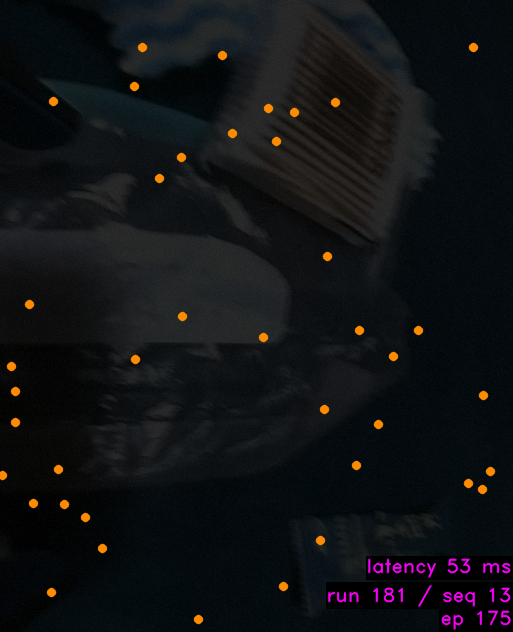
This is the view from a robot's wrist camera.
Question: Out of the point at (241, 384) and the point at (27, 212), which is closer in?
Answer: point at (27, 212)

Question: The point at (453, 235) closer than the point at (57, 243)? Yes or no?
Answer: No.

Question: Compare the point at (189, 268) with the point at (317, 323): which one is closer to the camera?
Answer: point at (189, 268)

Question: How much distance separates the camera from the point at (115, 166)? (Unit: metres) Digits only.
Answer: 0.130

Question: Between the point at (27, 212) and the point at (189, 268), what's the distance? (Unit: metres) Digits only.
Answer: 0.048

